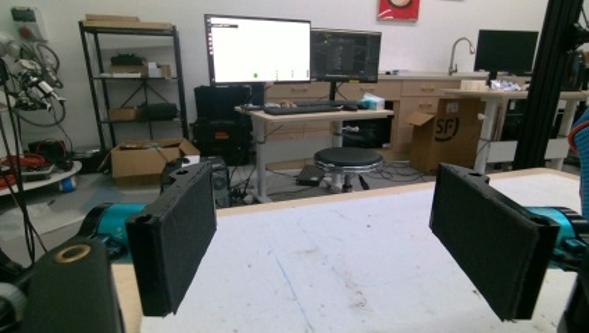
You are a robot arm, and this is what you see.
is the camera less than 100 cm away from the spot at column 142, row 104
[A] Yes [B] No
[B] No
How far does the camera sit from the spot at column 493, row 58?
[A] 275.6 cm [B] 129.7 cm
[A] 275.6 cm
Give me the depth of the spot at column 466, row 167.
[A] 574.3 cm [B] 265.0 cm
[B] 265.0 cm
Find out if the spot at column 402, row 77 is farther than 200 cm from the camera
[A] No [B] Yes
[B] Yes
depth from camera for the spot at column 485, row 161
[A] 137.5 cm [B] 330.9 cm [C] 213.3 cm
[C] 213.3 cm
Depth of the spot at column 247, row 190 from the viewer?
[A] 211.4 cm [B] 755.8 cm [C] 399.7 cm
[A] 211.4 cm
